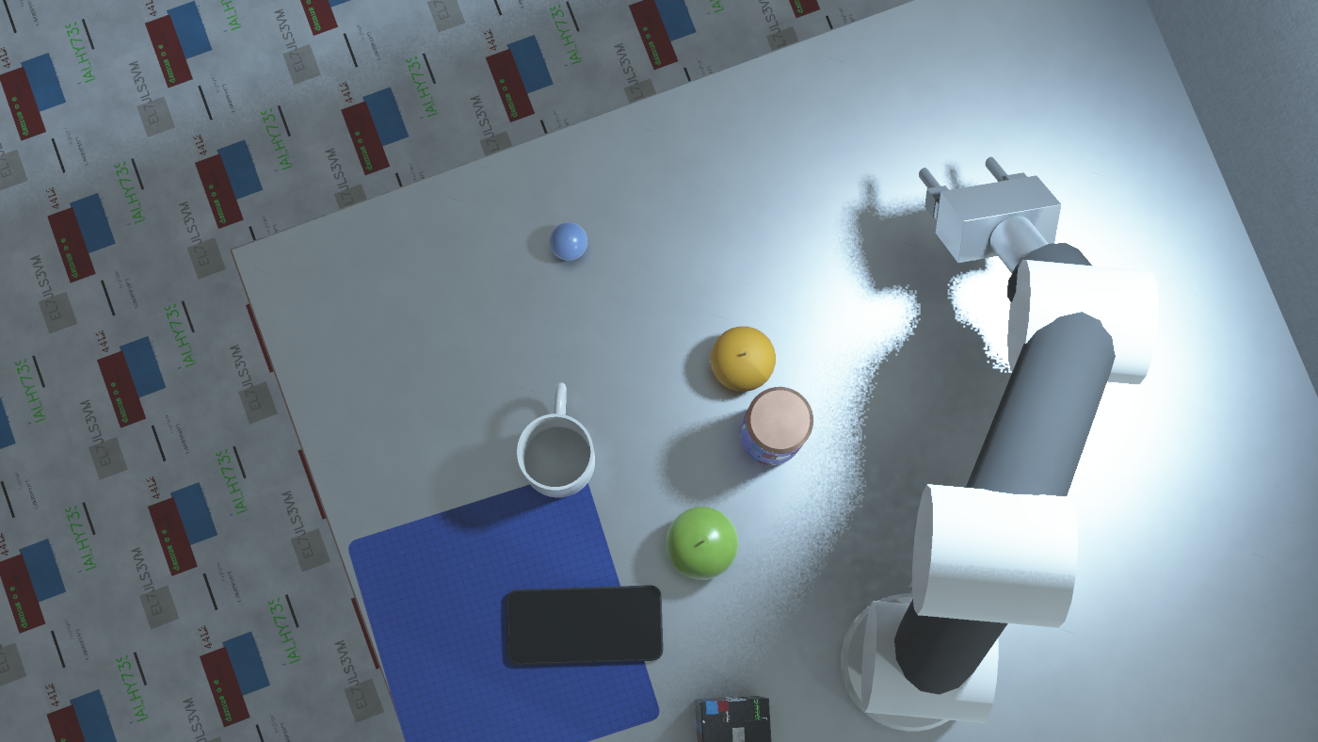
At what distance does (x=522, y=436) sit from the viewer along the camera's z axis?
197.4 cm

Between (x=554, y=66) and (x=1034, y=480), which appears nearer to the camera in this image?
(x=1034, y=480)

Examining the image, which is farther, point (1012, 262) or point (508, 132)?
point (508, 132)

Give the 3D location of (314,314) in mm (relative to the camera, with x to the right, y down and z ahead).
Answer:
(-358, -58, 2080)

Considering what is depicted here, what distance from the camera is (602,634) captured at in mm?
2029

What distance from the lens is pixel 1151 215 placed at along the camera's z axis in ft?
6.922

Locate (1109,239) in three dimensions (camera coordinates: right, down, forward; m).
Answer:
(0.475, -0.138, 2.105)

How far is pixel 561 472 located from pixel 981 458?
54.4 centimetres

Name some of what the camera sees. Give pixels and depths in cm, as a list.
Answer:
- phone [585, 624]: 203.0 cm
- mug [556, 451]: 205.9 cm

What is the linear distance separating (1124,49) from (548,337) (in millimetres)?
689

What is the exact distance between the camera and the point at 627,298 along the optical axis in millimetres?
2088

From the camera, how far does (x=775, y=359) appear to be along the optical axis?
6.701 ft

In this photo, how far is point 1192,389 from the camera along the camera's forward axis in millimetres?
2083

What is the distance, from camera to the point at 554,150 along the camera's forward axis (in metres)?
2.110

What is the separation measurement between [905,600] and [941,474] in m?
0.143

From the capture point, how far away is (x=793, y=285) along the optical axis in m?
2.093

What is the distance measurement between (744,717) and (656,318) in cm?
44.4

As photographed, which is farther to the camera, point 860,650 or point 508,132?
point 508,132
